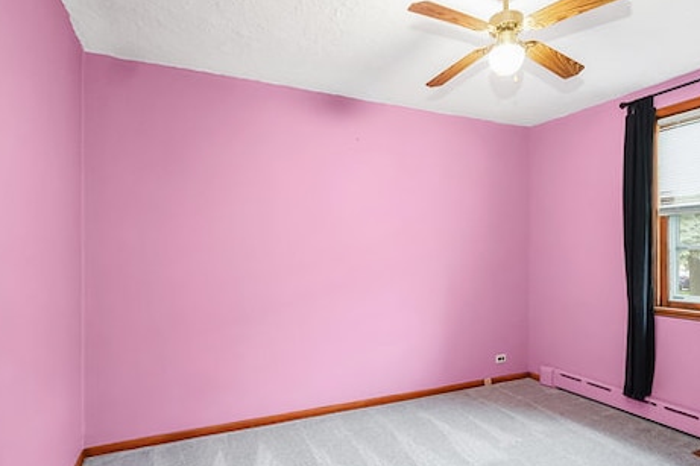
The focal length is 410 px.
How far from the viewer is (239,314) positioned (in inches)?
128

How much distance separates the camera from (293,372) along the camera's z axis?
335cm

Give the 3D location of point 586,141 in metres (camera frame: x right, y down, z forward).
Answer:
(2.28, -0.87, 3.75)

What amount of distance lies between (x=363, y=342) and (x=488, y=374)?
1485mm

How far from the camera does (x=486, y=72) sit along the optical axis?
310 centimetres

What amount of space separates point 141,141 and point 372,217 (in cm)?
185

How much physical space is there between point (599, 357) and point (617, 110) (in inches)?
88.7

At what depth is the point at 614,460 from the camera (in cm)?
242

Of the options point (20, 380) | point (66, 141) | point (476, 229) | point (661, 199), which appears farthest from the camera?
point (476, 229)

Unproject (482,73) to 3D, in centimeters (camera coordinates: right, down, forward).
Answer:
(103, -121, 312)

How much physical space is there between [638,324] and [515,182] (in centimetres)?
189

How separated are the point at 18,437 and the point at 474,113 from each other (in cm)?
400

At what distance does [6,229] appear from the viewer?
1.68 metres

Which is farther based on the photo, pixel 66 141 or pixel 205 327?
pixel 205 327

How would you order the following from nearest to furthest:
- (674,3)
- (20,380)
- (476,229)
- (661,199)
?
(20,380) → (674,3) → (661,199) → (476,229)

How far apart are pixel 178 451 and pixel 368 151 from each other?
276 centimetres

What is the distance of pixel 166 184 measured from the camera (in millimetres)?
3129

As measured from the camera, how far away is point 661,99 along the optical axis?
3147 mm

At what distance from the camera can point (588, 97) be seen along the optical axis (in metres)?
3.52

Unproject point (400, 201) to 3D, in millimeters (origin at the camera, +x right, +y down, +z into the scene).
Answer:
(490, -290, 3826)

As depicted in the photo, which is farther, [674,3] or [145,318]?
[145,318]

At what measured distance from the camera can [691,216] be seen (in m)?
2.97

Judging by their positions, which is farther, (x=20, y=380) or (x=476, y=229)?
(x=476, y=229)
